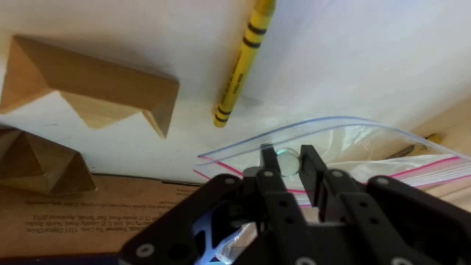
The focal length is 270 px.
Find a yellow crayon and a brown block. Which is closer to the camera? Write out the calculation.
Yellow crayon: pixel (226, 106), depth ≈ 14.2 cm
Brown block: pixel (108, 91), depth ≈ 10.6 cm
Depths: 10.6 < 14.2
Answer: brown block
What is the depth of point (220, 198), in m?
0.106
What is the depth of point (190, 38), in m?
0.112
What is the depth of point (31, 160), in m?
0.138
